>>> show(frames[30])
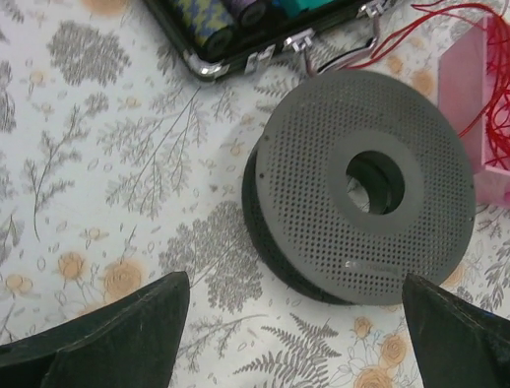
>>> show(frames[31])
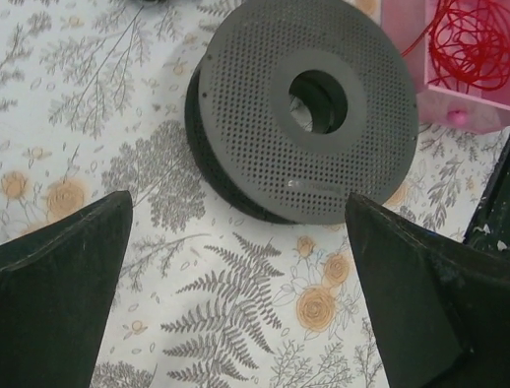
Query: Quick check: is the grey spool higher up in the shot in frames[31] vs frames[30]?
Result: Yes.
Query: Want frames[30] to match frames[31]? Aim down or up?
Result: Down.
